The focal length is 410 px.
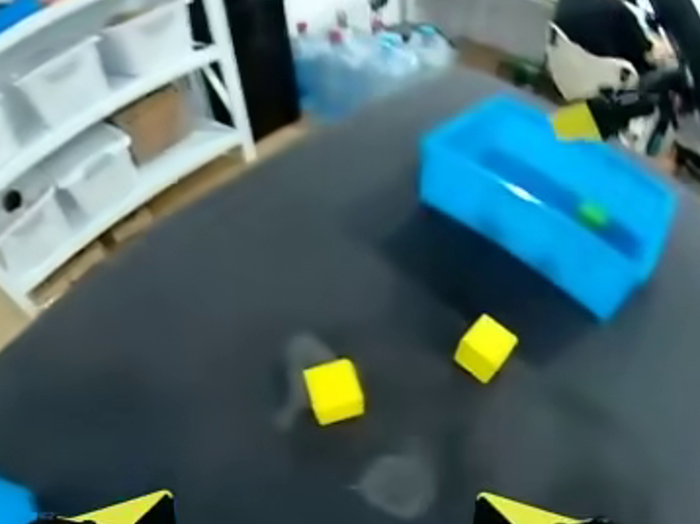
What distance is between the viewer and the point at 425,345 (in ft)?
1.005

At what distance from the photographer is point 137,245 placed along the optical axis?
390 millimetres

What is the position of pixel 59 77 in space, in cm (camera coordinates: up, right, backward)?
(64.6, -87.4, -97.0)

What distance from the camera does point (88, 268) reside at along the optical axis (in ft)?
4.327

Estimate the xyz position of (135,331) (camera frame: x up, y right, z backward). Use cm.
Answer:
(-5.4, -18.5, -31.8)

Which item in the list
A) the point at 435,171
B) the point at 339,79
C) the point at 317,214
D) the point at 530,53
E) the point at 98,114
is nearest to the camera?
the point at 435,171

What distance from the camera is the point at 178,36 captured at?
120.5 cm

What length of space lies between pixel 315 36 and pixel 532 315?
1851 millimetres

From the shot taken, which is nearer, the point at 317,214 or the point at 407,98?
the point at 317,214

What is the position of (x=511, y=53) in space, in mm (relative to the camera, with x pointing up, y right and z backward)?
(1430, 1060, -2344)

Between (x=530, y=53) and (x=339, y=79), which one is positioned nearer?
(x=339, y=79)

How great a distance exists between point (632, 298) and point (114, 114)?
5.320ft

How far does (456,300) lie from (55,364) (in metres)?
0.361

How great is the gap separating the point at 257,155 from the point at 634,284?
166.2cm

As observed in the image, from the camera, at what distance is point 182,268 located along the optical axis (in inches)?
14.35

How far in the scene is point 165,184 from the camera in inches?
57.40

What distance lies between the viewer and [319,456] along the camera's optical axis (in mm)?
250

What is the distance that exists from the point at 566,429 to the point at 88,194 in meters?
1.521

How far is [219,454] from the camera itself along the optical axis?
0.818ft

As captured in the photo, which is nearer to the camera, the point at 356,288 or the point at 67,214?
the point at 356,288

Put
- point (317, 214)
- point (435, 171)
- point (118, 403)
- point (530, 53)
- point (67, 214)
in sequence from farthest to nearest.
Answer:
point (530, 53), point (67, 214), point (317, 214), point (435, 171), point (118, 403)

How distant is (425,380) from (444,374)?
16mm

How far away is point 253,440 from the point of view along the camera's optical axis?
0.257 metres
